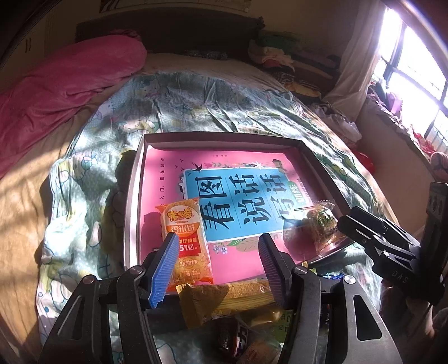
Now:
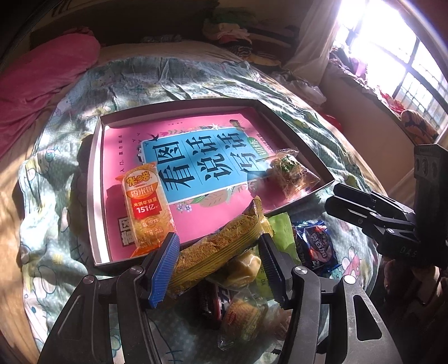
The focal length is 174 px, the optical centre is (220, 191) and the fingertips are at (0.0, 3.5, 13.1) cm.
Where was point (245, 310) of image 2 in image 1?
[265, 350]
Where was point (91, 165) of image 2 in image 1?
[131, 186]
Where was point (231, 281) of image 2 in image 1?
[255, 323]
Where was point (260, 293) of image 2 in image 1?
[276, 338]
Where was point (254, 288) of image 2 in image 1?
[271, 332]
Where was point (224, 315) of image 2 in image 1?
[244, 352]
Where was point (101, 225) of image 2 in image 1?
[134, 251]
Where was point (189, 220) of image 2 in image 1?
[224, 262]
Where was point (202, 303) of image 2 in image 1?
[222, 340]
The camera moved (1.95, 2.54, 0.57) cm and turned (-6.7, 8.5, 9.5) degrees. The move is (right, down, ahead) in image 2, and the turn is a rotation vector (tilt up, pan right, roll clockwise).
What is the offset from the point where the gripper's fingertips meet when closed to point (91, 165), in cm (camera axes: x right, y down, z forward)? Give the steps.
Same point in image 1: (131, 186)
Lens distortion: too large to triangulate
Depth ≈ 15.7 cm
Right of the camera ≈ -14.8 cm
Down from the camera ≈ -3.1 cm
Offset = (right, down, depth) - fingertips = (-14.8, -3.1, 15.7) - (0.0, 3.5, 13.1) = (-14.8, -6.6, 2.6) cm
Between the fingers? no
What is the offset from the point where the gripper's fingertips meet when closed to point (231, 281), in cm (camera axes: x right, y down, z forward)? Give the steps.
Same point in image 1: (255, 323)
Lens distortion: too large to triangulate
Depth ≈ 12.3 cm
Right of the camera ≈ 0.9 cm
Down from the camera ≈ 7.1 cm
Offset = (right, down, depth) - fingertips = (0.9, 7.1, 12.3) - (0.0, 3.5, 13.1) = (0.9, 3.6, -0.8) cm
Between the fingers? no
